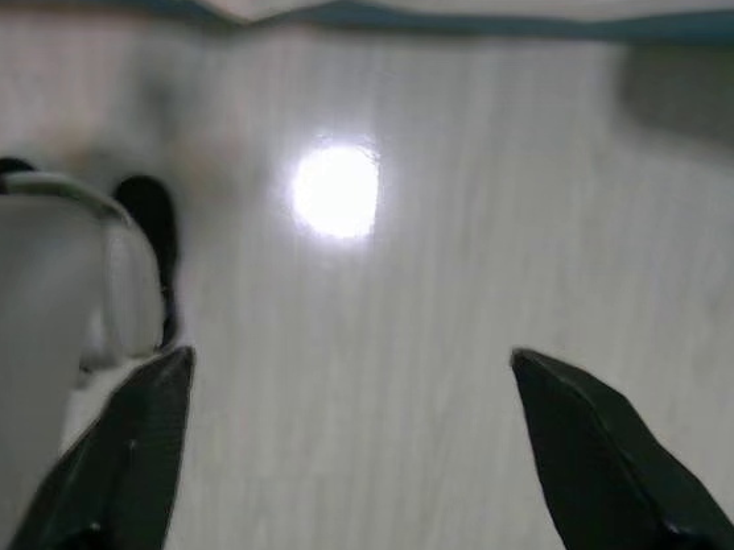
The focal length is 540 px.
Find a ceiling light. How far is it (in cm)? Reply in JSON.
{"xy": [335, 189], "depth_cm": 57.3}
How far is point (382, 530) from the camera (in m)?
0.673
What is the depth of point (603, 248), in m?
0.616
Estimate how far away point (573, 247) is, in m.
0.609
